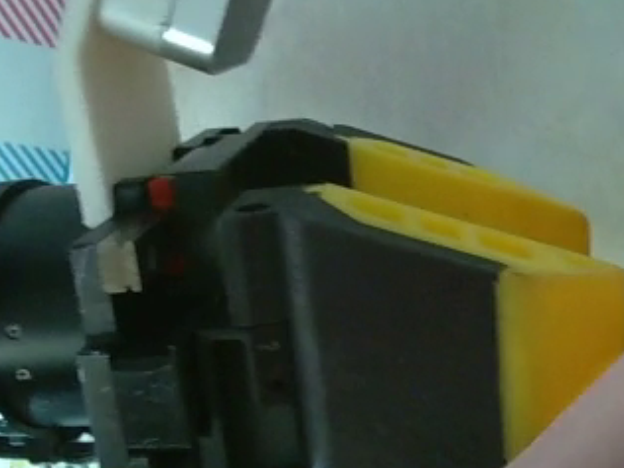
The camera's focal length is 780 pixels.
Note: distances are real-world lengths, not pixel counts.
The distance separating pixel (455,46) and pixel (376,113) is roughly 4.6 centimeters.
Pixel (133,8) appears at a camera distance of 14.0 centimeters.
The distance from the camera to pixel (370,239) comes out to 12.2 centimeters.
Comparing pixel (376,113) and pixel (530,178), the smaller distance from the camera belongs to pixel (530,178).
